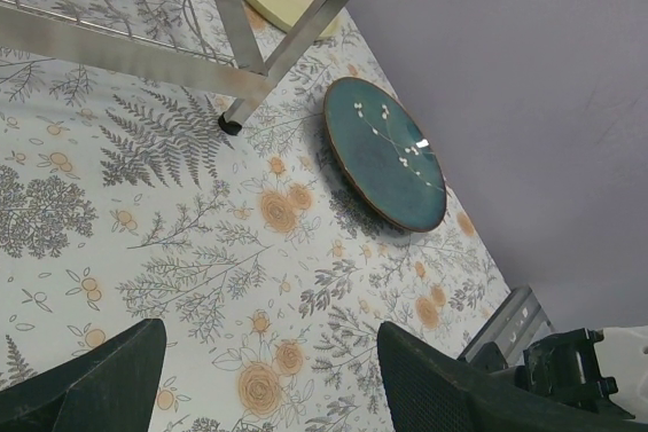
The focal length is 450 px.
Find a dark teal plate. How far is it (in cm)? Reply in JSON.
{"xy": [387, 158], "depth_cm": 57.6}
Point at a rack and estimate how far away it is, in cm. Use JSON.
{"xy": [78, 31], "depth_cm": 27.7}
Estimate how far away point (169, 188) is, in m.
0.365
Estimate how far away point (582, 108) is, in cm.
57.7
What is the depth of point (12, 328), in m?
0.259
